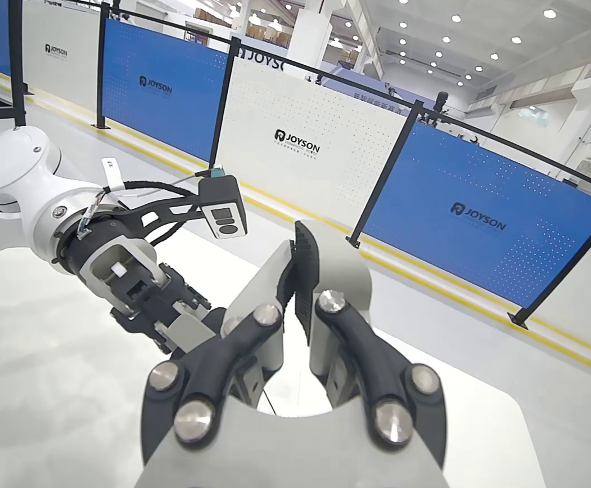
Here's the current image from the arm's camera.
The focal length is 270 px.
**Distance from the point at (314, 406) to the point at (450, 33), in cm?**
about 730.0 centimeters

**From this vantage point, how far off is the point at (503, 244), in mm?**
about 2017 millimeters

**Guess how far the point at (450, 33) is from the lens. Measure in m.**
about 5.131 meters

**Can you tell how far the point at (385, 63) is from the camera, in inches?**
about 259.9 inches

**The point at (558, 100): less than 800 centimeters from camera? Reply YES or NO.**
YES

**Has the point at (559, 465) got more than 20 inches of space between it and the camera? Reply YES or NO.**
YES

